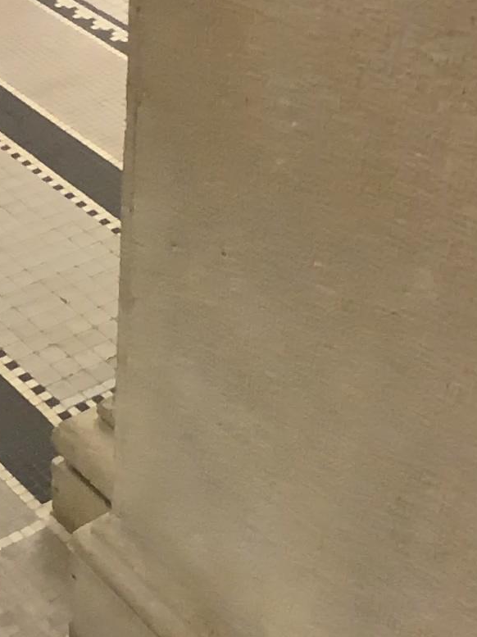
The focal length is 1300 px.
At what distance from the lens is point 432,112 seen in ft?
3.14

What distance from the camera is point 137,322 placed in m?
1.38

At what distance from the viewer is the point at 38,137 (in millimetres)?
2876

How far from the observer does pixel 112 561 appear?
1580 mm

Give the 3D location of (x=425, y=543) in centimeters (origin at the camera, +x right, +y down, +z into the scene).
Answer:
(16, 19, 113)

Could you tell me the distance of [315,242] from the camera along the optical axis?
1109mm

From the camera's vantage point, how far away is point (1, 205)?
2.64 meters

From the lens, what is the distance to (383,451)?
1134 millimetres

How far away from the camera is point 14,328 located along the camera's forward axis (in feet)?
7.53

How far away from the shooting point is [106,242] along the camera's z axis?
2.60 m

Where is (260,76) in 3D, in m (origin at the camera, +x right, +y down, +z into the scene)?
(0.02, -0.20, 1.09)
